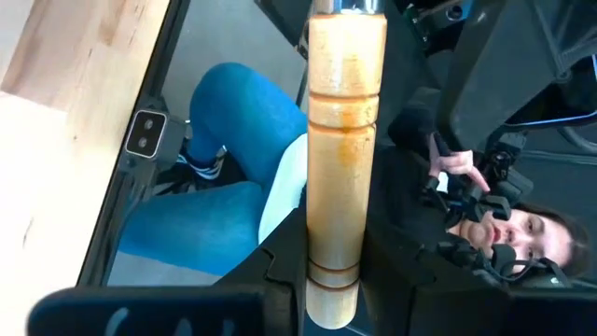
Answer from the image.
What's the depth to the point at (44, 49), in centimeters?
23.5 cm

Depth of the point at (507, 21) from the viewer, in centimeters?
7.9 cm

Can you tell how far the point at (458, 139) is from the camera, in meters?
0.082 m

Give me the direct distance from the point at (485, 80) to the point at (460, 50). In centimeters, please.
1.1 cm

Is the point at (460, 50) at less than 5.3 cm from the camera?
no

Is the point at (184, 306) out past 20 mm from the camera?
yes

